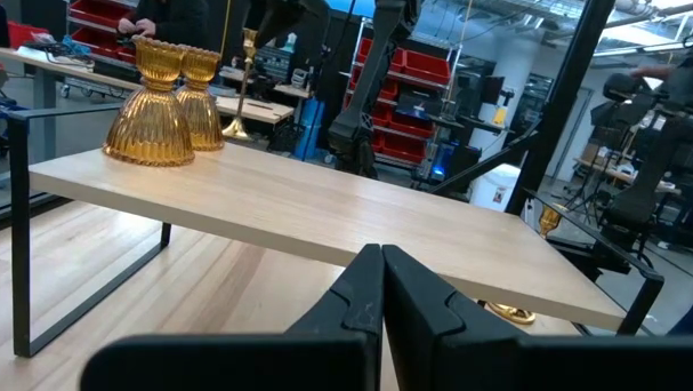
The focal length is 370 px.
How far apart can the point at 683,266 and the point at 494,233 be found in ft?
14.09

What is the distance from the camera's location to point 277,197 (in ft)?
0.95

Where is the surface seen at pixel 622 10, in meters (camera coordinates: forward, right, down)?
(3.530, 2.666, -1.779)

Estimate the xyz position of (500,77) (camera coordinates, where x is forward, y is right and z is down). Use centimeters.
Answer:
(380.6, 159.4, -122.1)

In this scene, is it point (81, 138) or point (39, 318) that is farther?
point (81, 138)

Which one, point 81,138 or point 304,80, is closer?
point 81,138

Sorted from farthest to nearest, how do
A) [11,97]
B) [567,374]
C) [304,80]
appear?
1. [304,80]
2. [11,97]
3. [567,374]

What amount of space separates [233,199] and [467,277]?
16.7cm

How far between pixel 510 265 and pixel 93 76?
2.34 metres

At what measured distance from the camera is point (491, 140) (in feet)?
12.35

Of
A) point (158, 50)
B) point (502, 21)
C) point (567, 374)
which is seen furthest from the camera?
point (502, 21)

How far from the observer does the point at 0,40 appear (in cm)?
214.7

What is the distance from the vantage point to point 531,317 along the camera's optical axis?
50.7 centimetres

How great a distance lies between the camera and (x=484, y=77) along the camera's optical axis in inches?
150.29

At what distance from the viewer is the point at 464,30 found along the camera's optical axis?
12.240 feet

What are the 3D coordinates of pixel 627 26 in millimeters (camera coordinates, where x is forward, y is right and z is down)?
(3658, 2810, -1685)

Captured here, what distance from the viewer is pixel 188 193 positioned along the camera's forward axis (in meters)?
0.25

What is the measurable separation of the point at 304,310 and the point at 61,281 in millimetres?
236

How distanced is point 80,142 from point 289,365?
371.2 centimetres

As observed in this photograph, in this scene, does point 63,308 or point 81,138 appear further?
point 81,138

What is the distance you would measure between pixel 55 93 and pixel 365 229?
9.333 ft

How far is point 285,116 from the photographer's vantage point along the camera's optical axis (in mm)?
2286

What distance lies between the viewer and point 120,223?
0.48 meters
